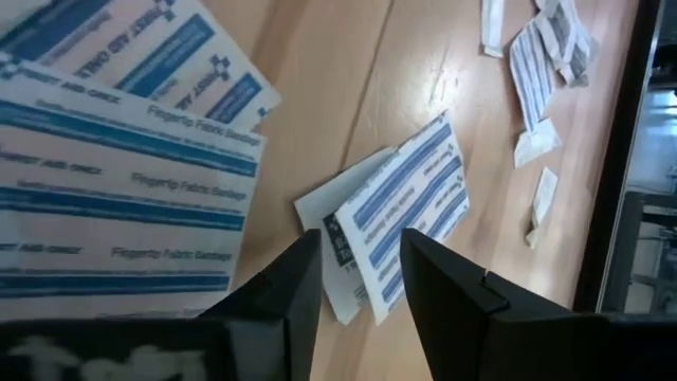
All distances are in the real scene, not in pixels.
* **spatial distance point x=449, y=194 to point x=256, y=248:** 10.5 centimetres
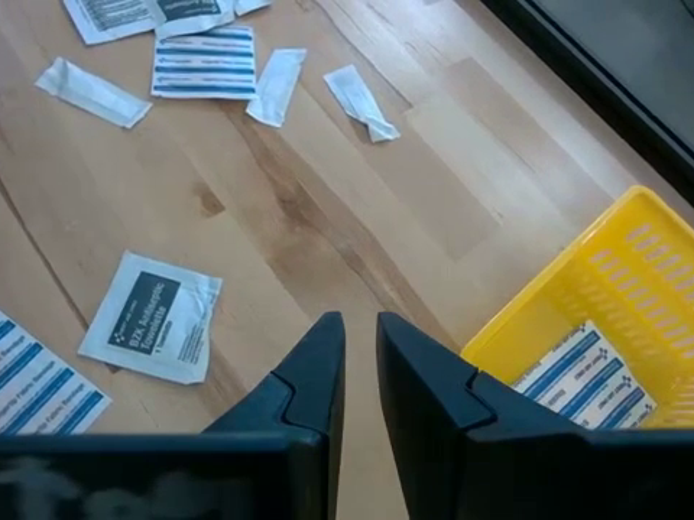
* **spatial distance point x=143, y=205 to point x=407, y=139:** 16.0 centimetres
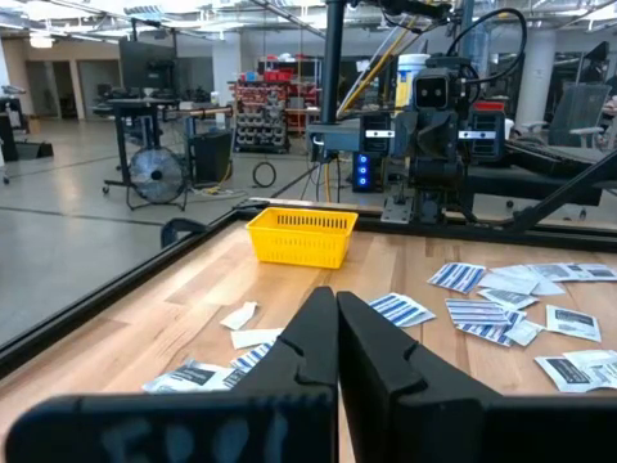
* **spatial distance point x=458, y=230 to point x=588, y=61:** 348.1 centimetres
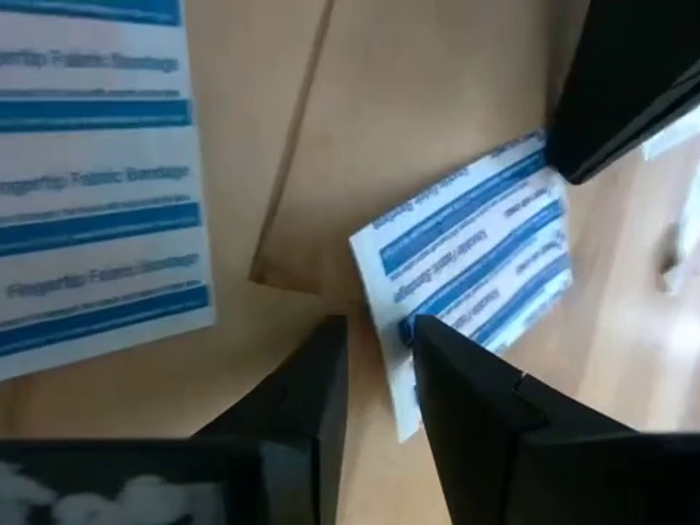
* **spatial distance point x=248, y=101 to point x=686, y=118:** 18.5 centimetres
